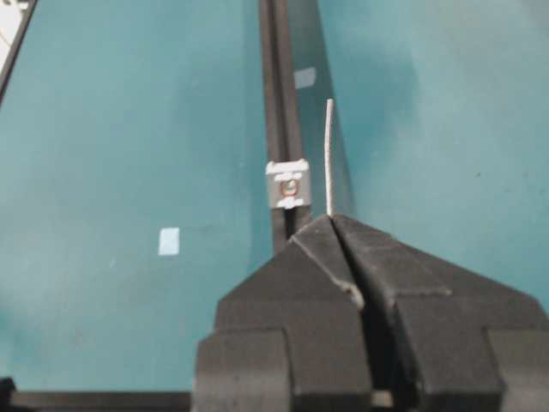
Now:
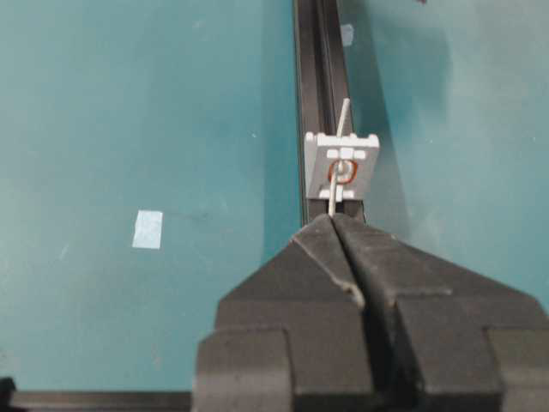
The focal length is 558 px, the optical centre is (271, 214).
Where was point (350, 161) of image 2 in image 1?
[294, 180]
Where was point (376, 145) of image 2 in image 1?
[306, 168]
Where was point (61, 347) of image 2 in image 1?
[117, 327]
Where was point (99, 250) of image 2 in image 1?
[137, 260]
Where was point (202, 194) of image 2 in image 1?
[206, 213]
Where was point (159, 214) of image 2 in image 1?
[177, 229]
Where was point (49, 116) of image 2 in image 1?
[92, 168]
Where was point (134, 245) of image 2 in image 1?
[159, 254]
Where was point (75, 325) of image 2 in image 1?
[125, 313]
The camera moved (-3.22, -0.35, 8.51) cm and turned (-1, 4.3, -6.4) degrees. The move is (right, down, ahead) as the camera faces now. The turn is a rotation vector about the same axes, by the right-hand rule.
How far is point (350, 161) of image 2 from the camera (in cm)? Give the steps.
In image 1: (294, 180)
Lens distortion: small
With the camera's turn undone = (294, 180) rotated by (1, -4.3, 6.4) degrees = (256, 171)
Parallax in x = 256 − 350 = -94 px
Pixels from centre = 256 − 271 = -15 px
Depth = (focal length × move right − pixels from centre × move ahead) / parallax = (558 × (-3.22) − (-15) × 8.51) / (-94) = (-1796.76 − (-127.65)) / (-94) = -1669.11 / (-94) = 17.8 cm
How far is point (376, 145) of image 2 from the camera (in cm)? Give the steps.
In image 1: (306, 168)
Lens distortion: small
With the camera's turn undone = (306, 168) rotated by (1, -4.3, 6.4) degrees = (270, 160)
Parallax in x = 270 − 376 = -106 px
Pixels from centre = 270 − 271 = -1 px
Depth = (focal length × move right − pixels from centre × move ahead) / parallax = (558 × (-3.22) − (-1) × 8.51) / (-106) = (-1796.76 − (-8.51)) / (-106) = -1788.25 / (-106) = 16.9 cm
